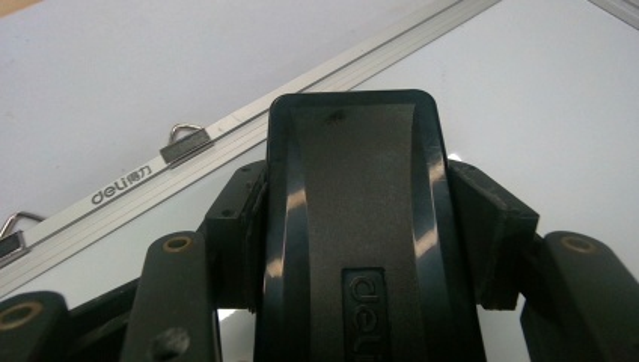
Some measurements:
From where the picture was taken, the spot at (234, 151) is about 0.120 m away.
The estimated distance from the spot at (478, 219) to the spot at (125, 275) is 0.106 m.
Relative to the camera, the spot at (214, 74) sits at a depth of 0.153 m.
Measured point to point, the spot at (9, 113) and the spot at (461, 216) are 0.195 m apart.
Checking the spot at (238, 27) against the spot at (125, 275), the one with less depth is the spot at (125, 275).
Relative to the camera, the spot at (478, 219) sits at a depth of 0.075 m.
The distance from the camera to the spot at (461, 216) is 0.083 m.
